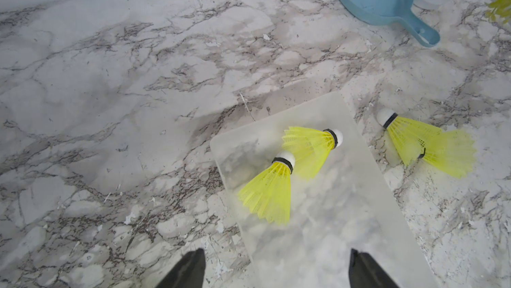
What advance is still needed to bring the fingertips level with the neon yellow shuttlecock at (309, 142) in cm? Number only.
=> 17.7
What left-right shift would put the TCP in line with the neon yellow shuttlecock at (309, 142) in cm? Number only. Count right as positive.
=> 4.1
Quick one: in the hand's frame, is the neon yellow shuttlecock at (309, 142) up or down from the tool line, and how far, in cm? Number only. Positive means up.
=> -4.9
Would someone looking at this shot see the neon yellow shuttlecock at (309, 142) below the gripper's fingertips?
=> no
